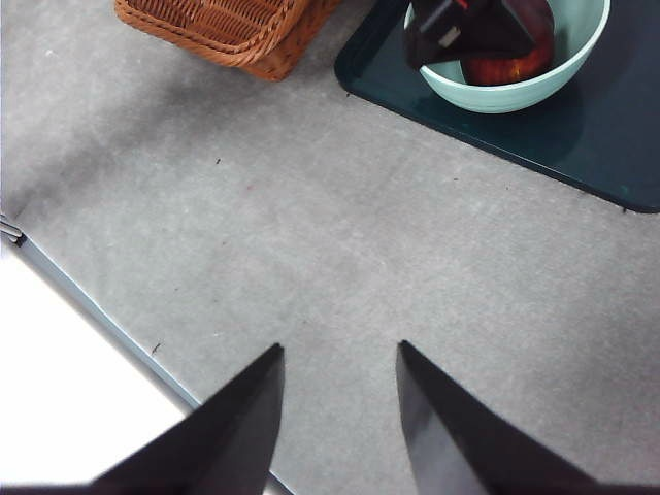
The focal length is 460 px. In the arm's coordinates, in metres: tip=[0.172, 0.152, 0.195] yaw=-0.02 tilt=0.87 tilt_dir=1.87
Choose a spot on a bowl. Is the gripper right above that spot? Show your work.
Bowl: at (516, 88)
Spot straight below the gripper: (439, 418)
Gap right in the image ~ 0.066 m
Gap up in the image ~ 0.171 m
Image right, in the arm's axes = (cos(yaw), sin(yaw)) = (cos(-0.02), sin(-0.02)) = (1.000, -0.020)
Image up, in the arm's axes = (-sin(yaw), cos(yaw)) = (0.020, 1.000)
Move = gap right * image right + gap up * image up = 0.066 * (1.000, -0.020) + 0.171 * (0.020, 1.000) = (0.069, 0.170) m
New position = tip + move = (0.172, 0.152) + (0.069, 0.170) = (0.241, 0.322) m
Distance to move = sqrt(0.069**2 + 0.170**2) = 0.183 m
Lined up (within 0.02 m)? 0.183 >= 0.02, so no
